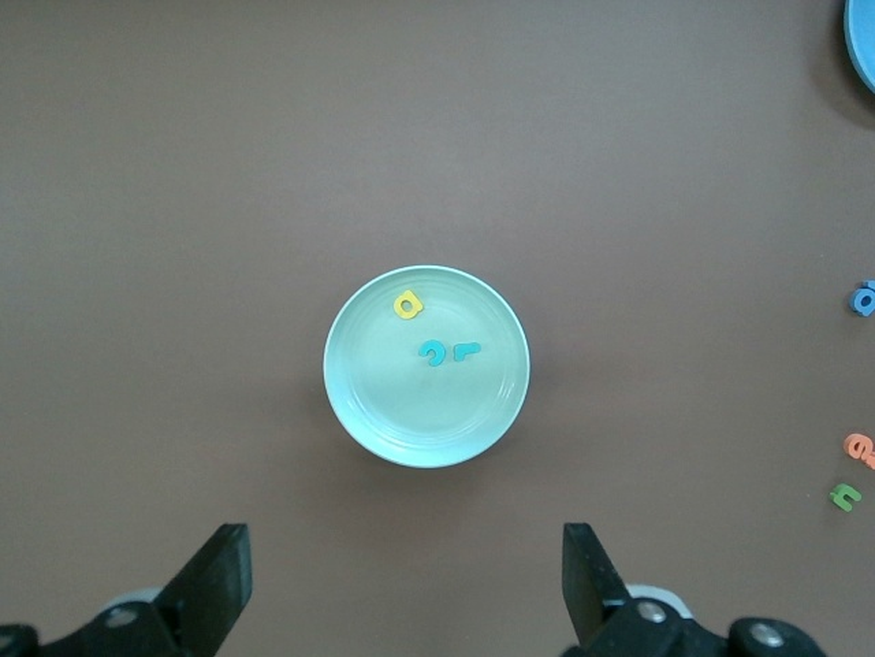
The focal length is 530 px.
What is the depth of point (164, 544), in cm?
55.3
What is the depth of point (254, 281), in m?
0.520
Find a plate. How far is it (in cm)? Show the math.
Pixel: (427, 349)
Edge pixels: (324, 366), (529, 366)
Apparent size = 529 - 324 = 205 px
Real size ≈ 19.6 cm
Distance from the camera = focal length · real size / apparent size = 530 · 19.6 / 205 = 50.7 cm
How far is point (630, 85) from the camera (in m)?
0.501
